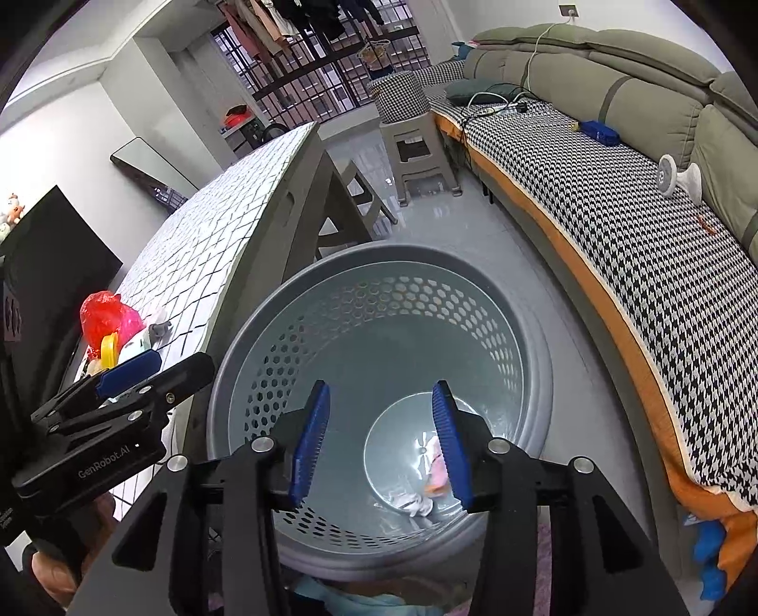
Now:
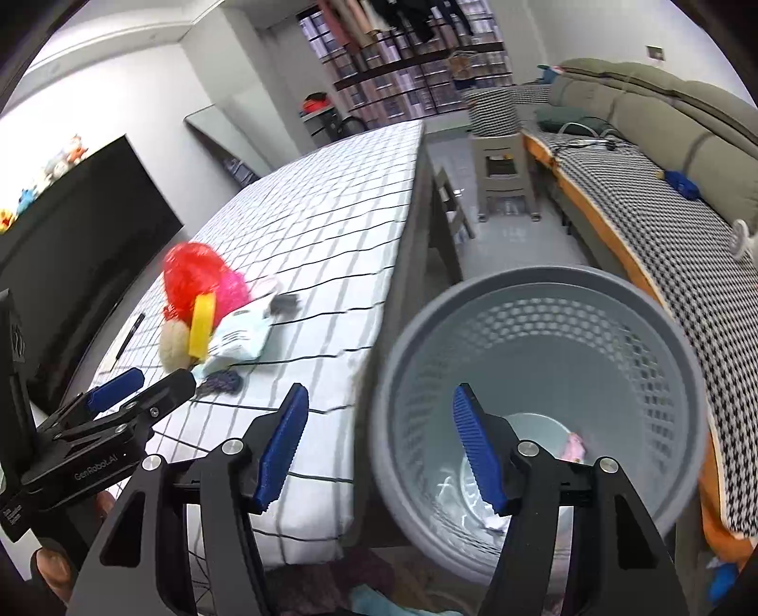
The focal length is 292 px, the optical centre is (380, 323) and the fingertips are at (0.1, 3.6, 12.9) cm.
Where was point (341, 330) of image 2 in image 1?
[187, 347]
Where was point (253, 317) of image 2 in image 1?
[135, 347]
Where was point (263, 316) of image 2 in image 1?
[141, 345]
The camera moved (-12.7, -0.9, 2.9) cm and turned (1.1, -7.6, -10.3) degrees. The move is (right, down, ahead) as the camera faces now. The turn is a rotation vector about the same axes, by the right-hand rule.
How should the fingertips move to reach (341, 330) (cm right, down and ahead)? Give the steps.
Match in image 1: (187, 347)
Lens distortion: too large to triangulate
Depth by eye ≈ 23.5 cm
Right of the camera = (x − centre x) × depth / focal length = (341 − 380) × 23.5 / 292 = -3.1 cm
Down from the camera = (y − centre y) × depth / focal length = (330 − 323) × 23.5 / 292 = 0.6 cm
Offset = (right, down, depth) − fingertips = (-3.1, 0.6, 23.5) − (0.1, 3.6, 12.9) = (-3.2, -3.0, 10.6) cm
Would the fingertips close on that exact spot? no
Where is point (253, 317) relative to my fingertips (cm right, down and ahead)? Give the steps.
Match in image 1: (135, 347)
Lens distortion: too large to triangulate
Depth by eye ≈ 24.3 cm
Right of the camera ≈ -11.3 cm
Down from the camera ≈ -0.6 cm
Offset = (right, down, depth) − fingertips = (-11.3, -0.6, 24.3) − (0.1, 3.6, 12.9) = (-11.4, -4.2, 11.4) cm
Would the fingertips close on that exact spot? no
